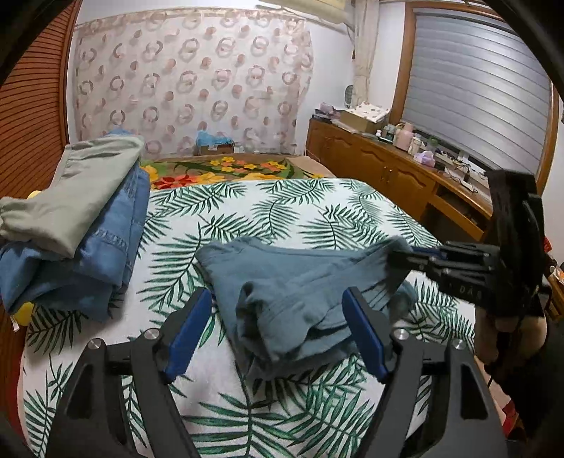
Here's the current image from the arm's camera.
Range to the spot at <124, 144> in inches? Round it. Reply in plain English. 9 inches or so.
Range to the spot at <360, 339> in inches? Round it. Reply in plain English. 3 inches or so.
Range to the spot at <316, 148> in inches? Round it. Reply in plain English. 81 inches or so.
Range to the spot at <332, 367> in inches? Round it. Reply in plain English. 6 inches or so.
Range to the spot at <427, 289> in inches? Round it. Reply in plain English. 10 inches or so.
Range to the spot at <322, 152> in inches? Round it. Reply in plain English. 79 inches or so.
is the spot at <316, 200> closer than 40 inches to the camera Yes.
